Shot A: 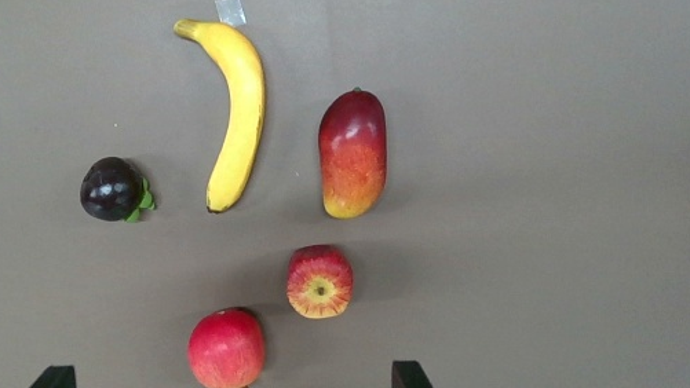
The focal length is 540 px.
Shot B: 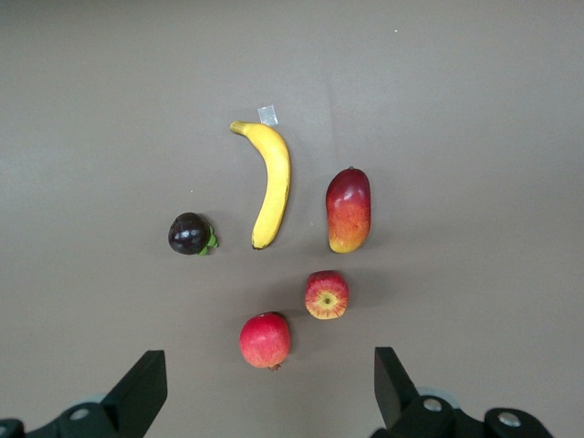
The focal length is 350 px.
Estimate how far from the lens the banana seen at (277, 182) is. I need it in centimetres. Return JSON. {"estimate_cm": 50.0}
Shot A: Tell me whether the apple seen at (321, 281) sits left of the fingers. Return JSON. {"estimate": false}
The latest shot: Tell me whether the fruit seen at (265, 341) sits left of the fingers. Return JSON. {"estimate": true}
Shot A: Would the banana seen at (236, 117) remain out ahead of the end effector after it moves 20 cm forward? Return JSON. {"estimate": true}
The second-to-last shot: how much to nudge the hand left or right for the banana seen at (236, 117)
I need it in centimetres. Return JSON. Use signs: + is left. {"left_cm": 2.4}
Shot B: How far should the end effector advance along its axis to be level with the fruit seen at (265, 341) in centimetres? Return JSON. {"estimate_cm": 33.5}
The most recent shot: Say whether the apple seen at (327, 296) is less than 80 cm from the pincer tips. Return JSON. {"estimate": true}
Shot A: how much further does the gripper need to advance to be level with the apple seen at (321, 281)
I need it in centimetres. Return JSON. {"estimate_cm": 32.7}
